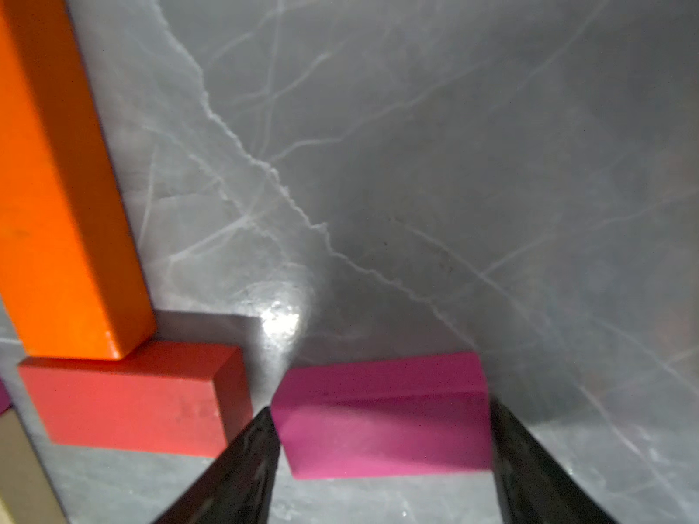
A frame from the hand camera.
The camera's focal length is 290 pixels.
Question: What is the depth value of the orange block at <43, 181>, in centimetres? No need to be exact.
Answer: 7 centimetres

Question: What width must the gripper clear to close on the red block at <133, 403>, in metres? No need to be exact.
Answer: 0.03 metres

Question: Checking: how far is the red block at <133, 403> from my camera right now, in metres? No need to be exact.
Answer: 0.09 metres

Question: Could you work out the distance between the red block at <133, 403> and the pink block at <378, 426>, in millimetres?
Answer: 73 millimetres

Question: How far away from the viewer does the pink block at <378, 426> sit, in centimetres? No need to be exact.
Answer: 8 centimetres

